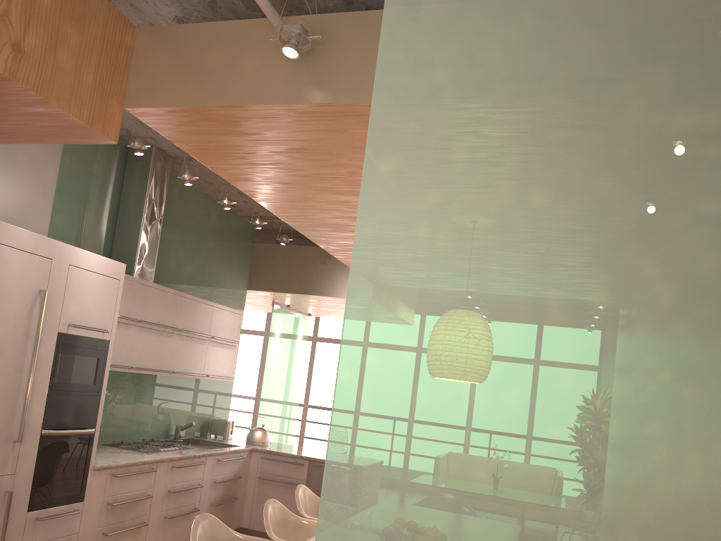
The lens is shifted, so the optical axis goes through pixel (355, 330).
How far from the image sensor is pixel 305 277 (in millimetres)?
7196

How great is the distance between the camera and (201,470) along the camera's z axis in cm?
546

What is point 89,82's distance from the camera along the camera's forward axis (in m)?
2.69

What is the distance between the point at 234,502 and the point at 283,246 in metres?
2.96

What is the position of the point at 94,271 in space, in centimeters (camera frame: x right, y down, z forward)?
(-169, -38, 401)

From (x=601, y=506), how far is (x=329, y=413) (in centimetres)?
1054

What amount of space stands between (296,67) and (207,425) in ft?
16.1

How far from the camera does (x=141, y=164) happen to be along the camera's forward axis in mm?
5120

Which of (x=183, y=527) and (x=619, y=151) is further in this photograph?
(x=183, y=527)

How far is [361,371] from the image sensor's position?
4.25 ft

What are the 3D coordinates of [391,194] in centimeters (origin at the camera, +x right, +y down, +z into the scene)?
(8, -29, 132)

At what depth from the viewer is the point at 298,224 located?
467 cm

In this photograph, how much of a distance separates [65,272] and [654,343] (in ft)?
11.6

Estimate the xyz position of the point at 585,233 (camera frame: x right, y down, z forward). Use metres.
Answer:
(0.44, -0.19, 1.19)

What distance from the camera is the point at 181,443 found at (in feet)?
20.2

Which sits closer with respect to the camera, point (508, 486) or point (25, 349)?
point (508, 486)

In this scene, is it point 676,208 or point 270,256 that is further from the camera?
point 270,256

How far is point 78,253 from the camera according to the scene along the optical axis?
3.87 metres

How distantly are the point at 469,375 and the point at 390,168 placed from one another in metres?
0.47

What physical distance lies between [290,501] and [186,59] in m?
4.44

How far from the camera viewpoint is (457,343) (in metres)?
1.24

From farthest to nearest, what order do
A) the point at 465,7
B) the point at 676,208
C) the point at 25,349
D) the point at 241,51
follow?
the point at 25,349, the point at 241,51, the point at 465,7, the point at 676,208

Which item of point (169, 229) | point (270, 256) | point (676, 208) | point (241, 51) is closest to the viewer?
point (676, 208)
